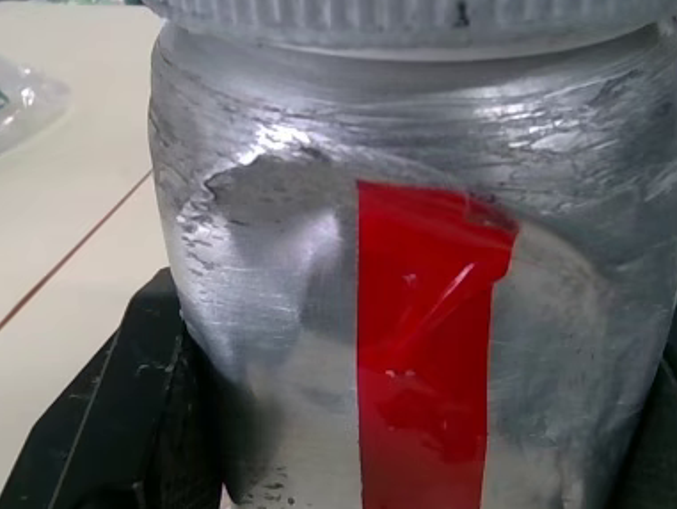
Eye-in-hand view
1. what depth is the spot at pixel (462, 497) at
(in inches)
2.6 in
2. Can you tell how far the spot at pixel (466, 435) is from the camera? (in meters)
0.063 m
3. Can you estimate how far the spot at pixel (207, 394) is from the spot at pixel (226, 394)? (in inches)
0.2 in
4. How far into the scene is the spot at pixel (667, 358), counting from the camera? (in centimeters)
7.0 cm
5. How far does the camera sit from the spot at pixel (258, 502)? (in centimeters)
7.7 cm
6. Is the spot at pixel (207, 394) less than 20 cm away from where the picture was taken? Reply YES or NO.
YES
